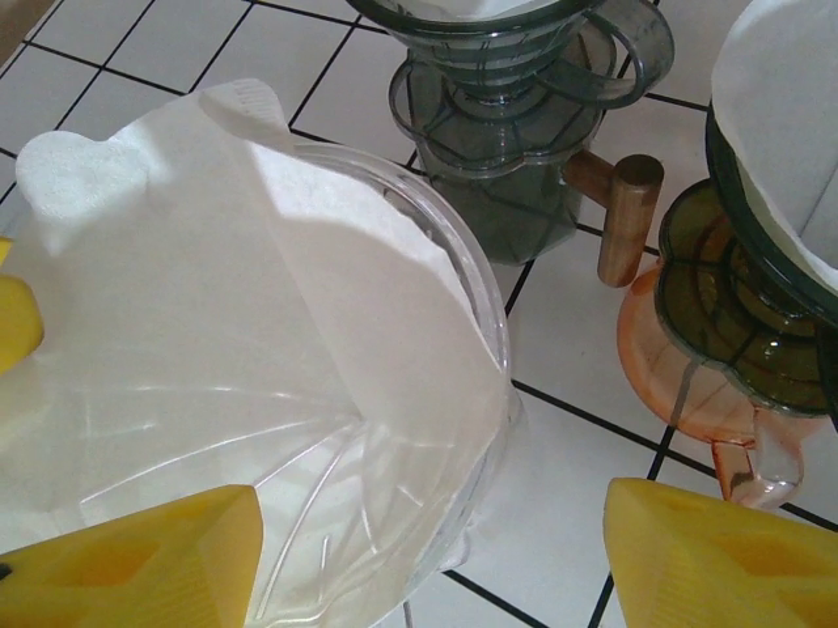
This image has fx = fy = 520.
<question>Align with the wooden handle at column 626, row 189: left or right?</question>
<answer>right</answer>
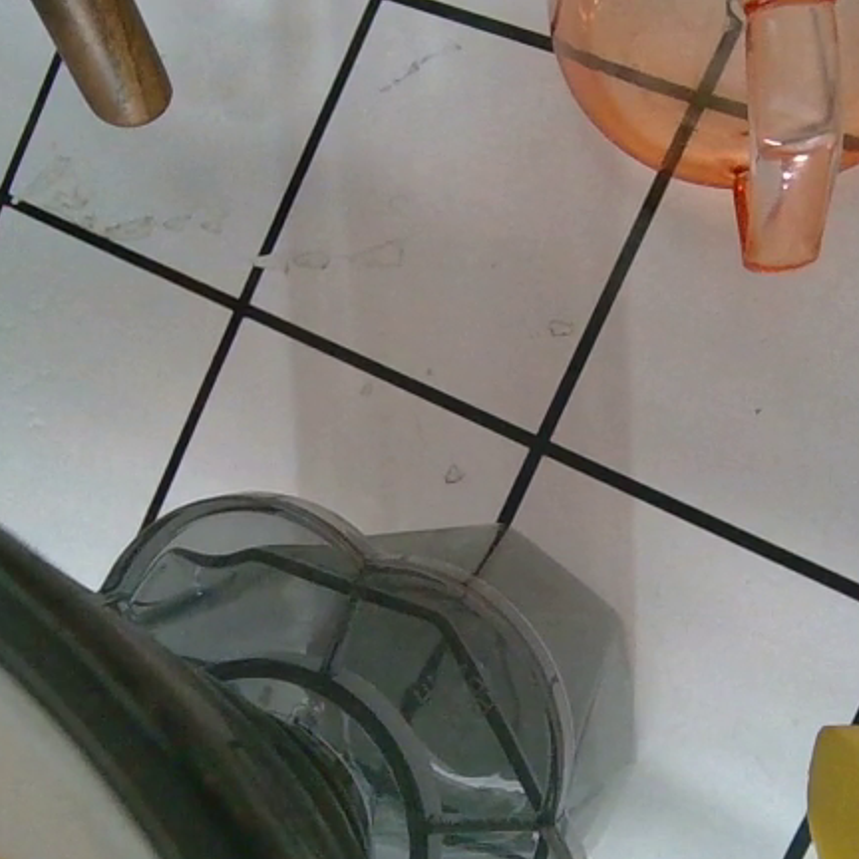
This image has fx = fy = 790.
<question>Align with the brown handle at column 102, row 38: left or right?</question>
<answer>left</answer>
